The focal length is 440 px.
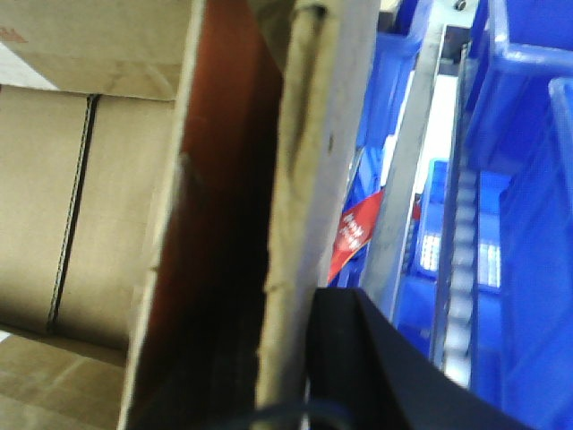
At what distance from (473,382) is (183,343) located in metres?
0.399

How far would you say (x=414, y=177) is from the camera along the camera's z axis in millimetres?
548

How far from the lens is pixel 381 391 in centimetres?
6.9

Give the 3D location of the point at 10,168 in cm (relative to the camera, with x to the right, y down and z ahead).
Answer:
(-19.3, -2.2, 31.2)

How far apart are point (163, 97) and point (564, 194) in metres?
0.304

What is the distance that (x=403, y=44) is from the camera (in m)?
0.509

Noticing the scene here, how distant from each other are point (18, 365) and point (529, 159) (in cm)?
49.5

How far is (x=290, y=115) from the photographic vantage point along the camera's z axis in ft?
0.242

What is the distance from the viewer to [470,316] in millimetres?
452

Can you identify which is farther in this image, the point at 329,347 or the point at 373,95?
the point at 373,95

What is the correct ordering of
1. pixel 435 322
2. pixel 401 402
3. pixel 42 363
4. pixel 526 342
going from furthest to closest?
pixel 435 322 > pixel 526 342 > pixel 42 363 > pixel 401 402

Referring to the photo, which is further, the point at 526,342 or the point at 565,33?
the point at 565,33

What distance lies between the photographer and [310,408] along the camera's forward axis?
66 mm

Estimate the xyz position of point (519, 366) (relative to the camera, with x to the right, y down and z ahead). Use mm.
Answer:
(190, 136, 363)

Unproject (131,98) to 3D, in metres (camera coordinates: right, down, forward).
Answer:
(-0.106, -0.070, 0.304)

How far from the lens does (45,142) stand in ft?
1.021

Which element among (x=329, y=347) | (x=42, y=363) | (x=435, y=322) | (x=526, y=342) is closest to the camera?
(x=329, y=347)

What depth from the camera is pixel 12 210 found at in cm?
30.8

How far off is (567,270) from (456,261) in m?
0.184

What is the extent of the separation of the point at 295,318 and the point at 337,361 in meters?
0.011

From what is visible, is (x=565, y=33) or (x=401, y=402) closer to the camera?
(x=401, y=402)

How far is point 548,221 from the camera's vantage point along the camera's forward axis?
1.220 feet
